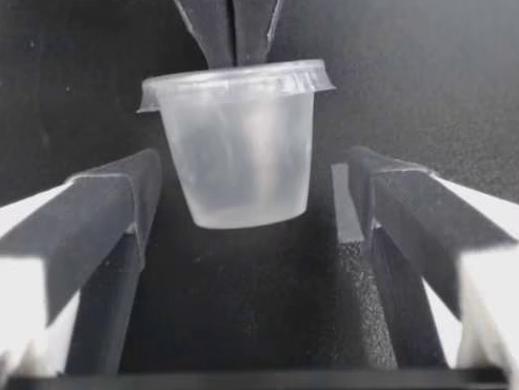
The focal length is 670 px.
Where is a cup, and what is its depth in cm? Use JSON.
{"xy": [239, 149], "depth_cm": 14.1}
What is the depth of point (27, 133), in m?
0.169
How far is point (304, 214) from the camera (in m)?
0.173
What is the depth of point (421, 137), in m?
0.183
